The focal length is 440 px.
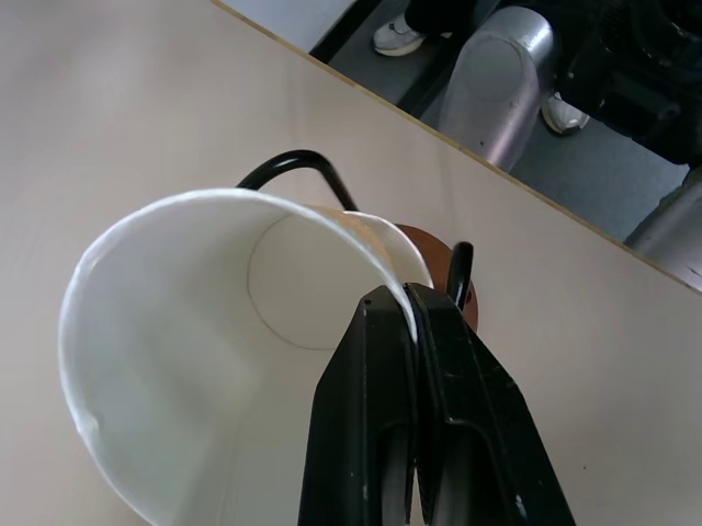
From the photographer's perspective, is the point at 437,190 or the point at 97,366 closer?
the point at 97,366

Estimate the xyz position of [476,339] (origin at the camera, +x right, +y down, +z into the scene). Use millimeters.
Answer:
(21, 12, 71)

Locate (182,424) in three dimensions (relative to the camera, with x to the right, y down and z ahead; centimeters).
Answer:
(-4.1, 3.9, 10.3)

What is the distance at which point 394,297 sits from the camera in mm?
80

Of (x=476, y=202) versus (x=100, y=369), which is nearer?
(x=100, y=369)

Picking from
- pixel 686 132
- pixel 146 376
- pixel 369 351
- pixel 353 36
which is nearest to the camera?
pixel 369 351

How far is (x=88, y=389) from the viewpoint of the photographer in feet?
0.275

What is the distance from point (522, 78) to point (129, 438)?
39.4 cm

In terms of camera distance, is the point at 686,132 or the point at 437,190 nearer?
the point at 437,190

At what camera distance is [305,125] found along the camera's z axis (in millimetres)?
295

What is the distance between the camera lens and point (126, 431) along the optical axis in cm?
8.9

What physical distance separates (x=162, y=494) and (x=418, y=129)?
245 mm

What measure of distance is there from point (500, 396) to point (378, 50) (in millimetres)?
1108

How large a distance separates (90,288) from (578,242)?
24.0 cm

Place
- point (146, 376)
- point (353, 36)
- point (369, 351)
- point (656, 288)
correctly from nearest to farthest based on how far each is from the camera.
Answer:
point (369, 351), point (146, 376), point (656, 288), point (353, 36)

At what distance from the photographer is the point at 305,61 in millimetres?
308

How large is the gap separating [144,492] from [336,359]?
0.171 ft

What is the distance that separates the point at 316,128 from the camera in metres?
0.293

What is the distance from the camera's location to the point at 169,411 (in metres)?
0.101

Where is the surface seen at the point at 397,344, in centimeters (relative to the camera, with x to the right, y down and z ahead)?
(0.8, 1.3, 7.0)

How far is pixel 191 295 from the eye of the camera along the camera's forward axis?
0.382ft

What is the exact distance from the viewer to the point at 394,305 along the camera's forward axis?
0.078 m
